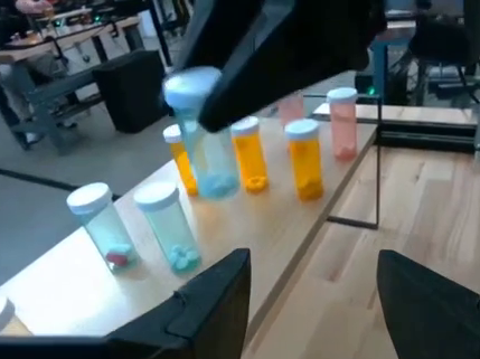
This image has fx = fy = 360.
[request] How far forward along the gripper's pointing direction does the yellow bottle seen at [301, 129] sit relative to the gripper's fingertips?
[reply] About 176 millimeters
